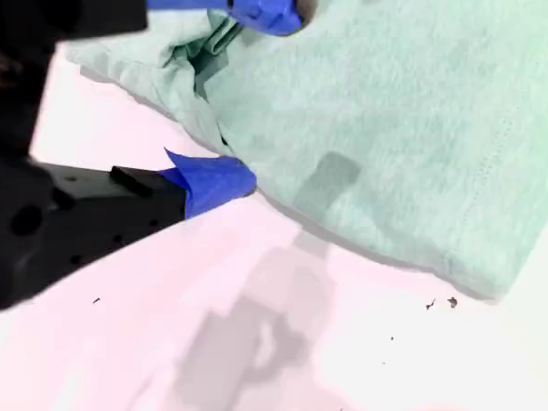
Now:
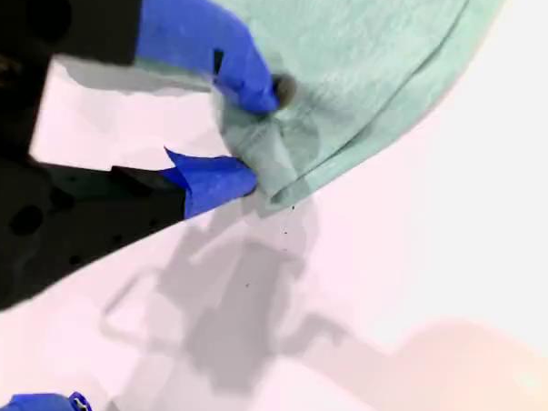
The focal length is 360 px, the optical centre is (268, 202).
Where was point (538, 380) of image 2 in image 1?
out of view
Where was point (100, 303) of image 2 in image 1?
[172, 386]
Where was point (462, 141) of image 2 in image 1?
out of view
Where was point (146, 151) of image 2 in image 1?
[227, 243]
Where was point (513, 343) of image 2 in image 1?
out of view
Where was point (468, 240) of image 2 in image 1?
out of view
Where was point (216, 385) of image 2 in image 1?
out of view
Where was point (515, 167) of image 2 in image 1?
out of view
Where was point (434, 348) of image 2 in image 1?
out of view
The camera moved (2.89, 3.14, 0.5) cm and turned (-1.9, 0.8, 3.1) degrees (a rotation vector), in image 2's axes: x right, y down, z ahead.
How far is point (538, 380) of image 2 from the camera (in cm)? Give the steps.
Match in image 1: out of view, so can't triangulate
Depth by eye: about 6.5 cm
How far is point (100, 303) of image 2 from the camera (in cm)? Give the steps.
Match in image 1: (172, 386)
Lens distortion: small
With the camera's turn undone = (172, 386) rotated by (1.9, -0.8, -3.1) degrees = (178, 377)
Disparity in x = 178 - 100 = 78 px
Pixels from centre = 178 - 268 = -90 px
Depth = (focal length * move right - pixels from centre * move ahead) / disparity = (360 * 2.89 - (-90) * 0.5) / 78 = (1040.4 - (-45)) / 78 = 1085.4 / 78 = 13.9 cm
